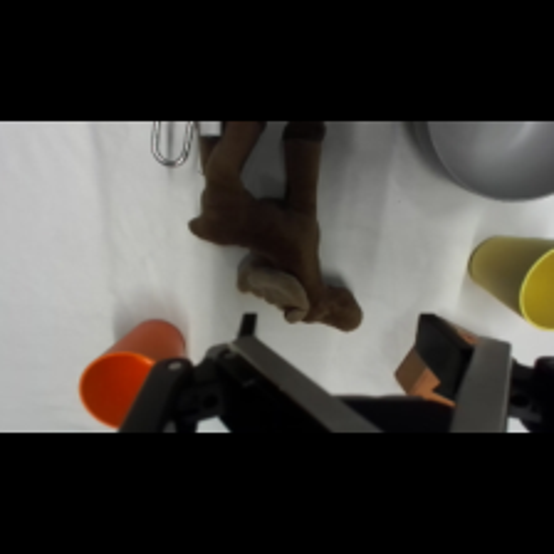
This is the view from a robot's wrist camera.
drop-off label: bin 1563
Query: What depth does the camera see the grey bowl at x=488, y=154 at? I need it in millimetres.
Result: The depth of the grey bowl at x=488, y=154 is 285 millimetres.
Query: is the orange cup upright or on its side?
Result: It looks like it's lying on its side, with its open end towards the lower left.
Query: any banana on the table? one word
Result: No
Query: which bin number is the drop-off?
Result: Bin 1563
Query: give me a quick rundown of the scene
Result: A brown plush animal lies on a white surface, with an orange cup at lower left and a yellow cup at the right. Part of a grey bowl shows at top right and a looped metal object at top left. The dark gripper fingers cover the bottom, with a brown-orange block partly hidden behind the right one.
